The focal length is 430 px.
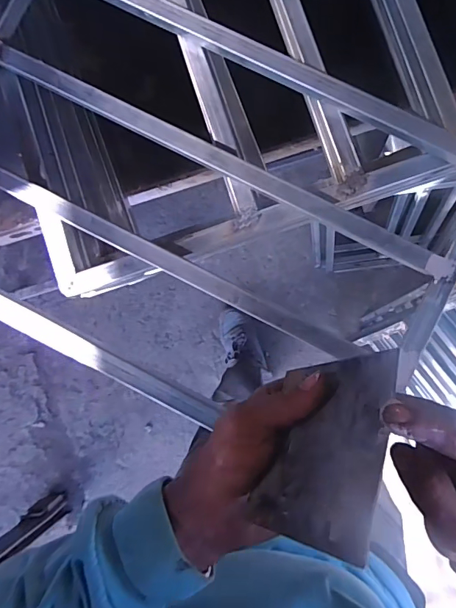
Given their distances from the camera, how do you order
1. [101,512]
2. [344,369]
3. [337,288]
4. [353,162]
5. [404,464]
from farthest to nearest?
1. [337,288]
2. [353,162]
3. [101,512]
4. [344,369]
5. [404,464]

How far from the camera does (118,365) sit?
1.450 ft

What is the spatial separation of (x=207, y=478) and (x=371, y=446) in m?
0.110

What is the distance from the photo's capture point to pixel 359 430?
0.848ft

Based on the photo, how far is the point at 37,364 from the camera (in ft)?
4.799

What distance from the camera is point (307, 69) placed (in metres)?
0.400

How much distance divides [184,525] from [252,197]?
291 millimetres

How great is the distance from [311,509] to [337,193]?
0.957 feet

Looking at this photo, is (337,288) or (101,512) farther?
(337,288)

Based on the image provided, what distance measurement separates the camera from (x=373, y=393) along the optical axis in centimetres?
26.7

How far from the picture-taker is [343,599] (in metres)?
0.360

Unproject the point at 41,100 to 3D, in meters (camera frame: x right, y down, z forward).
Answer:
(-0.209, -0.239, 0.519)

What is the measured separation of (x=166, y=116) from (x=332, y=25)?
0.303m

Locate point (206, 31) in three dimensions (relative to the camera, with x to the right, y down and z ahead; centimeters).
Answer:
(-1.9, -27.4, 41.7)

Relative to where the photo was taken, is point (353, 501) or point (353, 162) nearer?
point (353, 501)

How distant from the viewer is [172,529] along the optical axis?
0.301 m

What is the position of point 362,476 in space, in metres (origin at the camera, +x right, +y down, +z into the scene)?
(0.075, 0.093, 0.235)

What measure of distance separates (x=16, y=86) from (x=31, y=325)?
0.841 feet

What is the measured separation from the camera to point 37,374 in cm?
146.5

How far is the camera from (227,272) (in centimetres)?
139.0

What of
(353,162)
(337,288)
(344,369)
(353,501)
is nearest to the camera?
(353,501)

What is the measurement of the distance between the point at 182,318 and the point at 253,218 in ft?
3.248

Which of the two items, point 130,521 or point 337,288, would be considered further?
point 337,288
